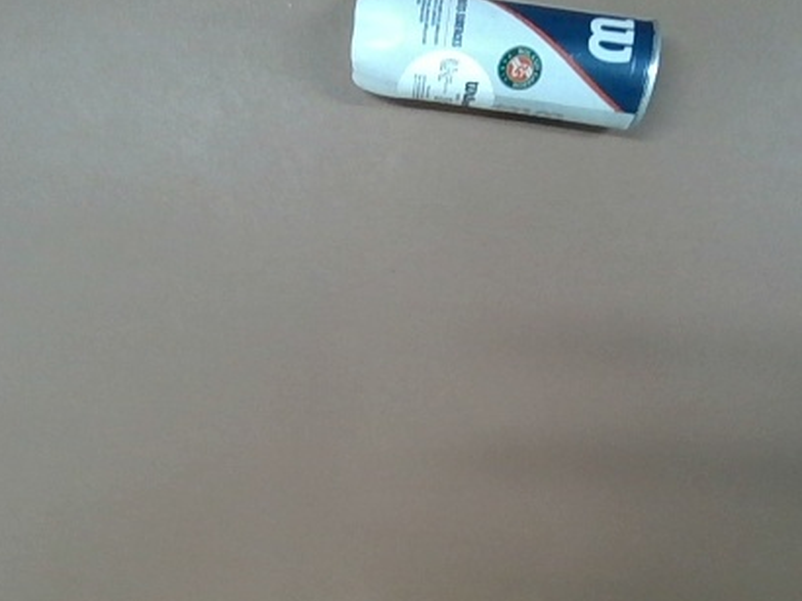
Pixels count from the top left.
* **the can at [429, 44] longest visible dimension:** 21.0 cm
